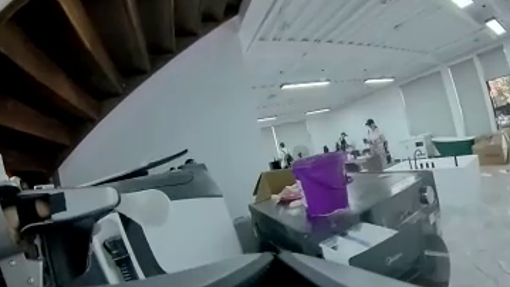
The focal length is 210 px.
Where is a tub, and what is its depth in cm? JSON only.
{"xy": [321, 182], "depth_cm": 58.4}
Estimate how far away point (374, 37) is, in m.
3.283
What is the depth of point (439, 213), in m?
0.698
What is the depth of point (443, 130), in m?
4.459
